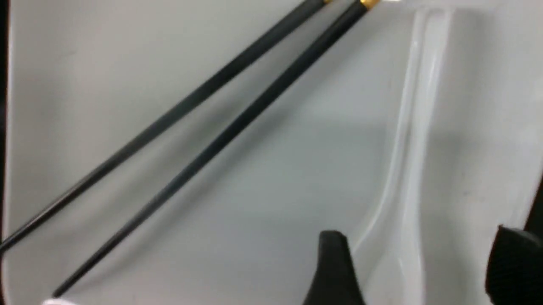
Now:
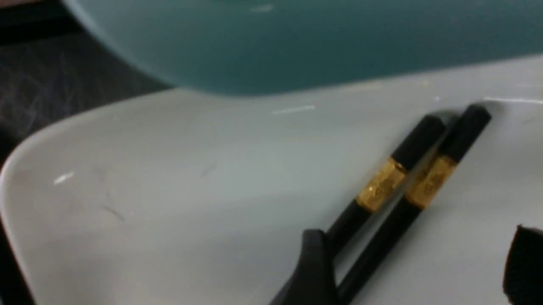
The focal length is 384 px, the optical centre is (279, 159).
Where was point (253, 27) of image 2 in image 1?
out of view
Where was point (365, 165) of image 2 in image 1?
out of view
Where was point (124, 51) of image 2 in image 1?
out of view
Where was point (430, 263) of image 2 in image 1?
[351, 85]
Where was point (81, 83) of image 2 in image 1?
out of view
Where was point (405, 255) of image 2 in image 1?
[332, 72]
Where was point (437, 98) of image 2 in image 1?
out of view
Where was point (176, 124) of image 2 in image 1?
out of view
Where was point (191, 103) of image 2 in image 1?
out of view
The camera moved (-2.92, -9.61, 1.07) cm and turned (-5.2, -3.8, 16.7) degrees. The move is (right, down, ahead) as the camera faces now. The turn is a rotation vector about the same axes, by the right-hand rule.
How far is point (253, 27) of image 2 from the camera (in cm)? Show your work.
Match in image 1: out of view, so can't triangulate
Depth: about 12.6 cm
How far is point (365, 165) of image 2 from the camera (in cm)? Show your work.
Match in image 1: out of view, so can't triangulate
Depth: about 13.8 cm
